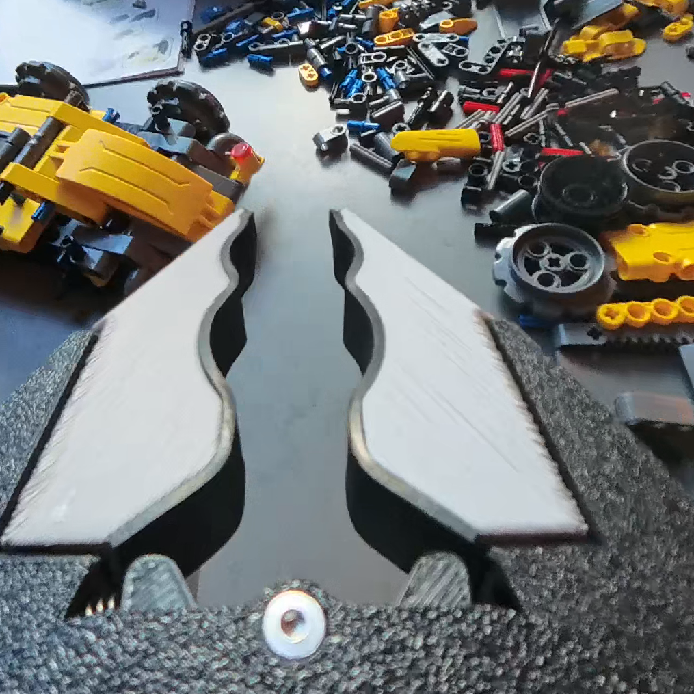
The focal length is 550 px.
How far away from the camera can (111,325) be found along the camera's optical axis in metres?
0.092

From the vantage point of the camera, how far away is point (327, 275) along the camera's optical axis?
0.703 ft

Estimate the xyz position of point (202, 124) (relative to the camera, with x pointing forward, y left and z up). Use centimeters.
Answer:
(22.2, 6.4, 9.8)

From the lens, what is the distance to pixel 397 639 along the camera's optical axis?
2.19 inches

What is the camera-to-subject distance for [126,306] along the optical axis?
9.6 centimetres

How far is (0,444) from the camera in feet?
0.236

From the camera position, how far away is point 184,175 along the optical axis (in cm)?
19.2

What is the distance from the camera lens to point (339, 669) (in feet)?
0.176

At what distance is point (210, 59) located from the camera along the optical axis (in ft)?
0.926

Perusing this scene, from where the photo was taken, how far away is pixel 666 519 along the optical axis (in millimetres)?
73
